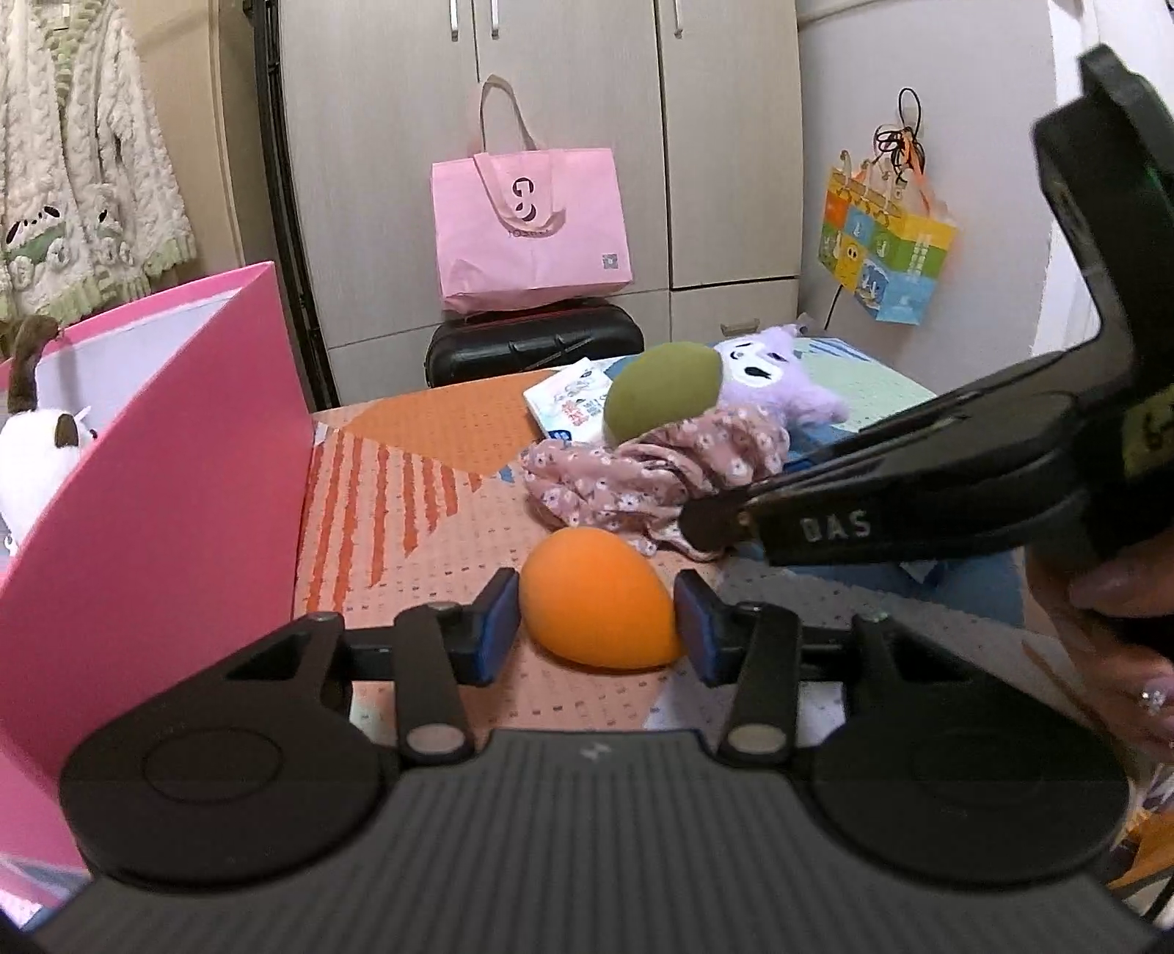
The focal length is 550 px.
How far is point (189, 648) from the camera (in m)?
0.094
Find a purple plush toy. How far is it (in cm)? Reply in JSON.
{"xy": [760, 365], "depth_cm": 26.5}
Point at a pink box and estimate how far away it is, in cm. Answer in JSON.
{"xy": [156, 564], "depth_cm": 8.9}
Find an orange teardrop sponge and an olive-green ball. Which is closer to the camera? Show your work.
Orange teardrop sponge: pixel (596, 604), depth ≈ 13.9 cm
Olive-green ball: pixel (674, 382), depth ≈ 20.5 cm
Compare the depths: 13.9 < 20.5
Answer: orange teardrop sponge
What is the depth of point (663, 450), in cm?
18.8
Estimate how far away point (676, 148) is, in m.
0.949
